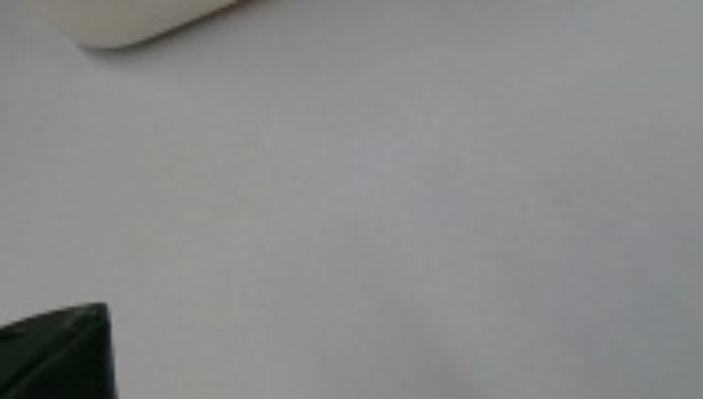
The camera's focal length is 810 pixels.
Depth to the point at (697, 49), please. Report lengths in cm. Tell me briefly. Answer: 28.9 centimetres from the camera.
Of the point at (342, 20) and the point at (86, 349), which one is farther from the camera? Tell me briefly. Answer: the point at (342, 20)
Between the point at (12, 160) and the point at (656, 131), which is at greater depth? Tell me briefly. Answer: The point at (12, 160).
